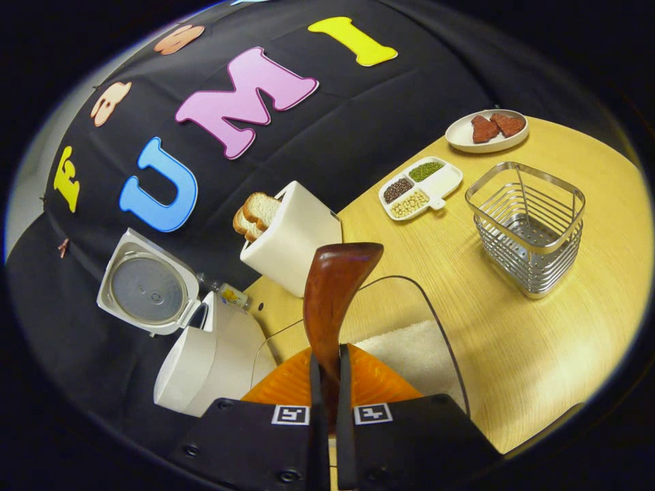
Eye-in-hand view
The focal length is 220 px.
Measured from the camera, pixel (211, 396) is 189 mm away.
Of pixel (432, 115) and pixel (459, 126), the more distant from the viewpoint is pixel (432, 115).
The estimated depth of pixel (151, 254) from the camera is 364 mm.
